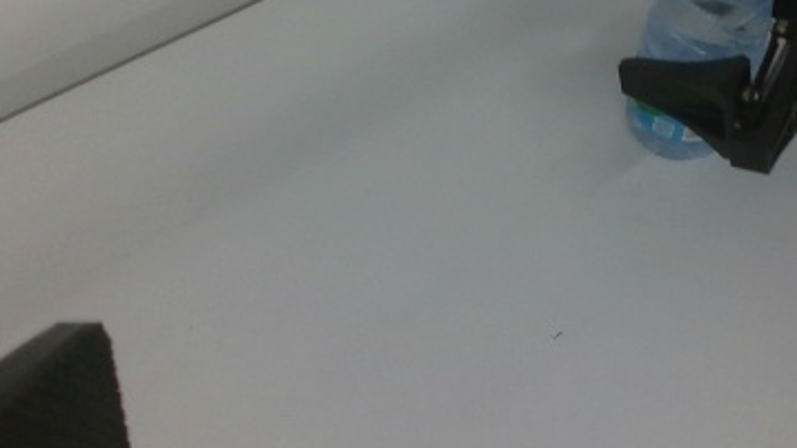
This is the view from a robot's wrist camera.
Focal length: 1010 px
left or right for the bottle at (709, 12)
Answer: right
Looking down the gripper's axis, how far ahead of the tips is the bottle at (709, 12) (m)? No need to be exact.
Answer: 0.38
